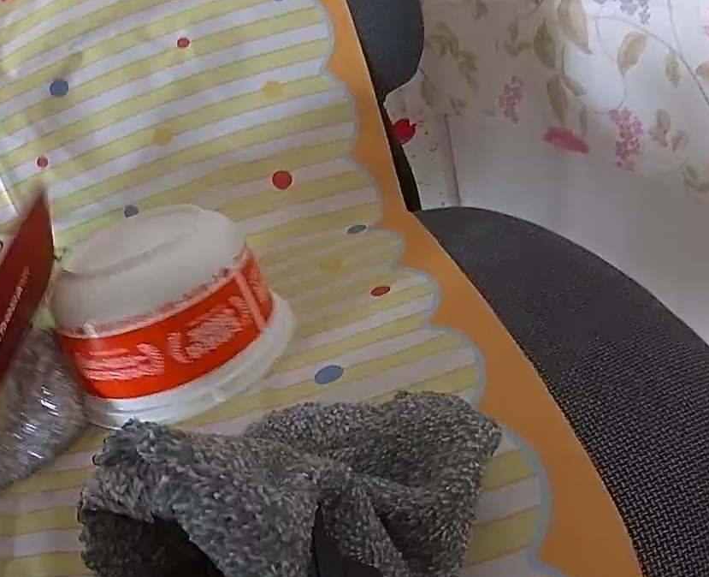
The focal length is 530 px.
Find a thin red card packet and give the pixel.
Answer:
[15, 302]

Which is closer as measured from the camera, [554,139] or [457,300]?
[457,300]

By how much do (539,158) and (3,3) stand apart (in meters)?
0.62

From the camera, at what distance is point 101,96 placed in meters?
0.35

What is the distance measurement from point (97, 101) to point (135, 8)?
0.262 ft

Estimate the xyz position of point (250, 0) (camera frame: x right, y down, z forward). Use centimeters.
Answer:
(-6.8, -22.3, 35.5)

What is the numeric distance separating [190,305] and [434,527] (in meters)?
0.16

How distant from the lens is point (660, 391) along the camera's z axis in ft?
0.63

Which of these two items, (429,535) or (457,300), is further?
(457,300)

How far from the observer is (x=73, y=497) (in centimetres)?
20.5

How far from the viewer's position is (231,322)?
25.2cm

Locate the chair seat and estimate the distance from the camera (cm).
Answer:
(601, 354), 21.7 cm

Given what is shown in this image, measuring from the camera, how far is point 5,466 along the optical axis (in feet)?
0.70

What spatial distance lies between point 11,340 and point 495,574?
0.773 ft

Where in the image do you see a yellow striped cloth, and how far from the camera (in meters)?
(132, 89), 0.358 meters

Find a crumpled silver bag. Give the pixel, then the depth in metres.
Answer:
(3, 440), 0.217 metres

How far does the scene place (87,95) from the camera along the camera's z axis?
350 millimetres

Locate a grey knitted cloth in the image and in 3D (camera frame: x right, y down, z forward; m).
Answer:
(302, 483), at (-0.010, 0.039, 0.100)

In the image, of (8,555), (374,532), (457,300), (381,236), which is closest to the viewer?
(374,532)

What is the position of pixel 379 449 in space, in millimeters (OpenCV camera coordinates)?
(8, 47, 149)

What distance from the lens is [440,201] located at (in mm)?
881

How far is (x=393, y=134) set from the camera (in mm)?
418
